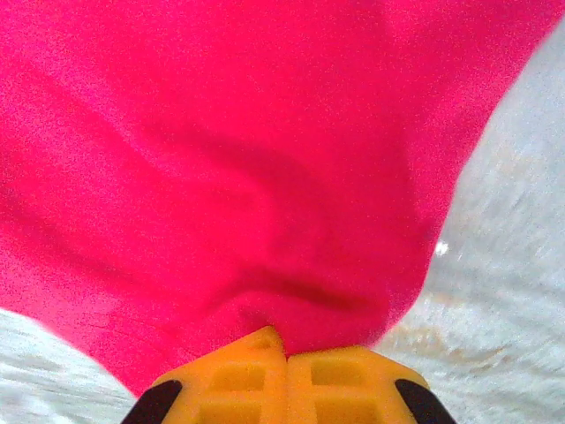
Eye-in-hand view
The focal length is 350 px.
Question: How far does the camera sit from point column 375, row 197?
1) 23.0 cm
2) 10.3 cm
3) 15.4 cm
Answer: 2

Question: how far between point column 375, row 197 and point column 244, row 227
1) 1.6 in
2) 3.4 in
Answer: 1

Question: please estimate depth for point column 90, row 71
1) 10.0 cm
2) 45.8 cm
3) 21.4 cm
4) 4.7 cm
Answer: 1

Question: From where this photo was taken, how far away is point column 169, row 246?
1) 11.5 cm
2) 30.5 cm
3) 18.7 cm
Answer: 1

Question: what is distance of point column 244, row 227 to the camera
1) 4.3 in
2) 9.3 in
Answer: 1

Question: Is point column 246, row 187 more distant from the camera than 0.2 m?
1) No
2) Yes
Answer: 1

